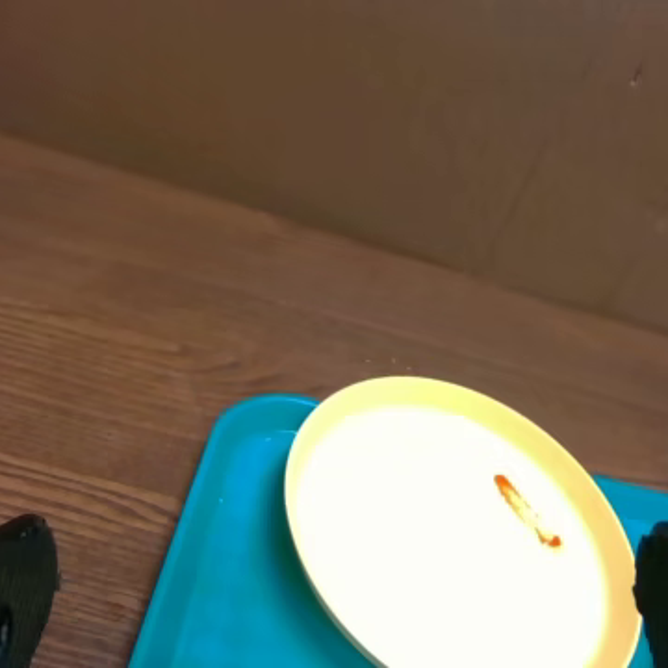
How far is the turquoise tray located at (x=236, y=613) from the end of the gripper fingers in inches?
Roughly 7.2 in.
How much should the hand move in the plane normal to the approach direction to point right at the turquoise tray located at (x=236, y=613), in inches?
1.8 in left; 5.7 in down.
